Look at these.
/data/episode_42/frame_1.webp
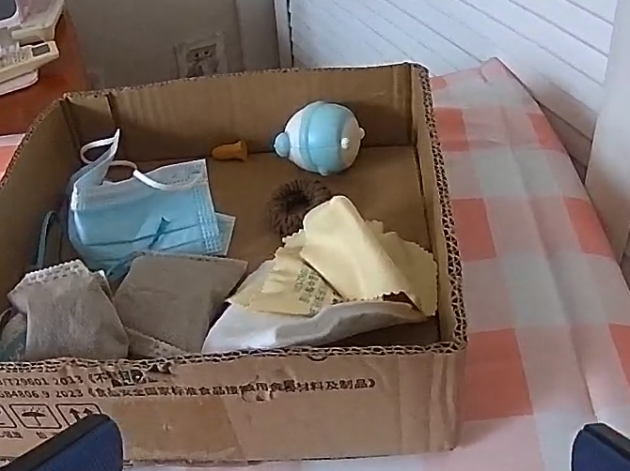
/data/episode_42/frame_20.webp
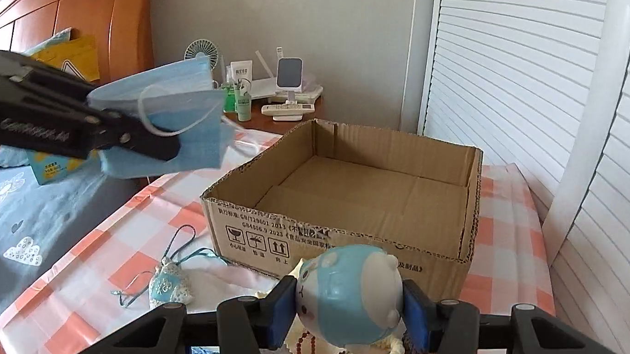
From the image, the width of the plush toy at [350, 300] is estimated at 4.0 cm.
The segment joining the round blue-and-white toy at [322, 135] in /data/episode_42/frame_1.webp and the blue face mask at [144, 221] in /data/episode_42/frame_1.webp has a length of 12.3 cm.
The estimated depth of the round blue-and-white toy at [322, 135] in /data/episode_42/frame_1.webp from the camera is 43.2 cm.
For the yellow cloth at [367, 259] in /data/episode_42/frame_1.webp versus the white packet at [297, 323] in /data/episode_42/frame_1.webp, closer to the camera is the white packet.
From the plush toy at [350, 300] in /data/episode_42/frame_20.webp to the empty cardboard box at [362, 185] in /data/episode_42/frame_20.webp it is 35.3 cm.
